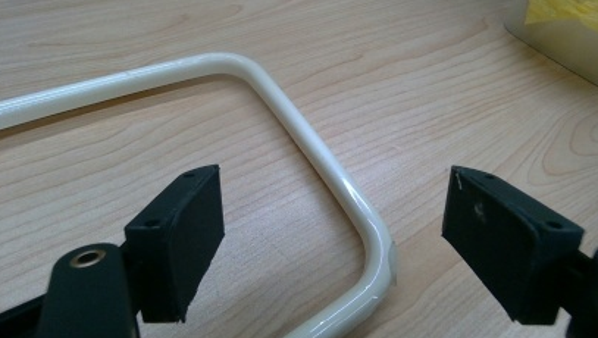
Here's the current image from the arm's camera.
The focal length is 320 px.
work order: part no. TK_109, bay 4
<question>Work out how far the tube at 335,182 is from the camera's viewpoint. Give it in inches. Round it. Use a full sentence.</question>
<answer>Measured from the camera, the tube at 335,182 is 6 inches away.</answer>
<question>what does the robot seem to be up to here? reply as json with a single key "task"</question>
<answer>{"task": "lining up its open gripper around a bent pale tube, probably to grab it"}</answer>
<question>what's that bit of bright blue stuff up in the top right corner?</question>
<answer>it's yellow, not blue</answer>
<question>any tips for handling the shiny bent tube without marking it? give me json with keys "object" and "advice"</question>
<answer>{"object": "shiny bent tube", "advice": "hold a straight stretch rather than a bend, and squeeze gently so the glossy finish doesn't get scratched"}</answer>
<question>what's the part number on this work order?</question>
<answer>the part number is TK_109.</answer>
